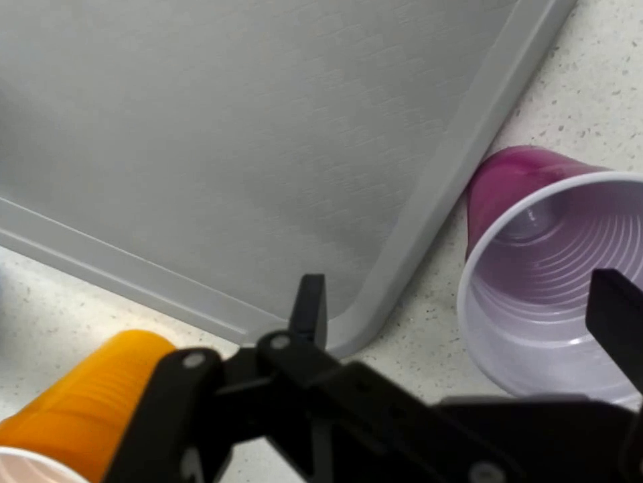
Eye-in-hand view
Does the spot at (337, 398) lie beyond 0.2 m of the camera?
No

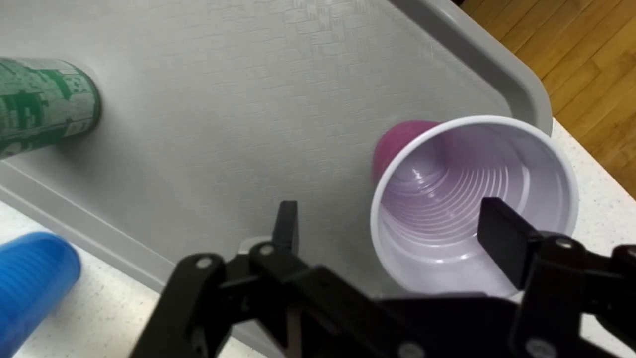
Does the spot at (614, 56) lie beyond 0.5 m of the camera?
Yes

